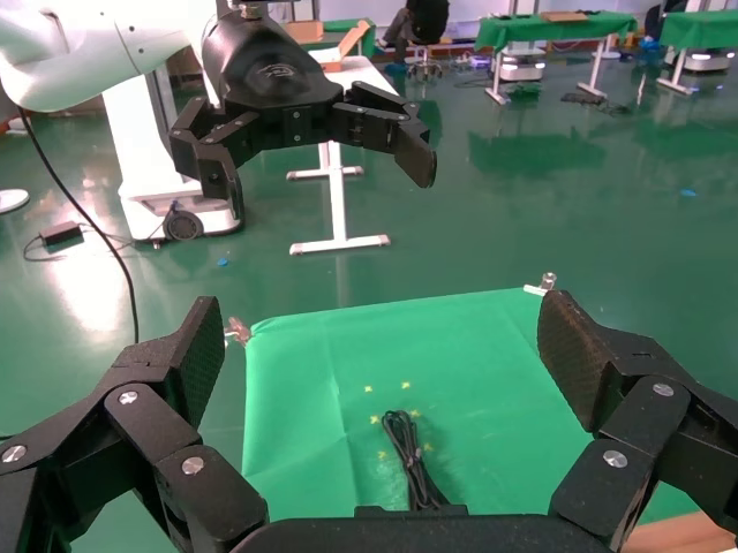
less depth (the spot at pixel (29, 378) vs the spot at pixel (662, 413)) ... the spot at pixel (662, 413)
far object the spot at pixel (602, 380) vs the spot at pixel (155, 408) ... the spot at pixel (602, 380)
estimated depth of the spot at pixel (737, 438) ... 3.6 in
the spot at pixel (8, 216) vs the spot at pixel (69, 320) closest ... the spot at pixel (69, 320)
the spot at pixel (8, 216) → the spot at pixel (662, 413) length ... 118.3 in
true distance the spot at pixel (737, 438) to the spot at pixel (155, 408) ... 4.2 in
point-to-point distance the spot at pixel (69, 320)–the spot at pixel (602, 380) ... 77.3 in
